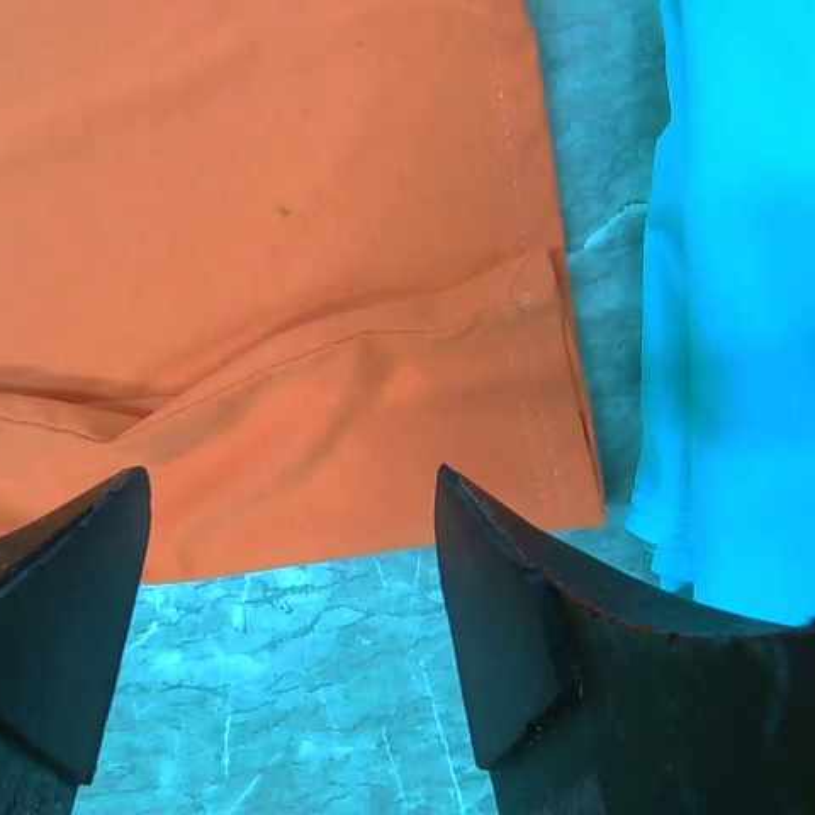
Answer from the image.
I need to know whether the orange cloth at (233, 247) is less than 5 cm from the hand's fingertips.
(a) No
(b) Yes

a

